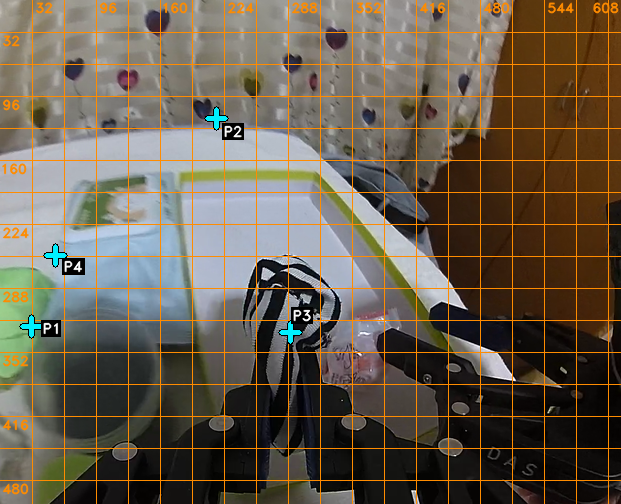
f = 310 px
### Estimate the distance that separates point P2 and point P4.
50.6 centimetres

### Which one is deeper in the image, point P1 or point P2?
point P2

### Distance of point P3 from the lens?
9.8 centimetres

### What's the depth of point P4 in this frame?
20.6 centimetres

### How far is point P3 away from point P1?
14.7 centimetres

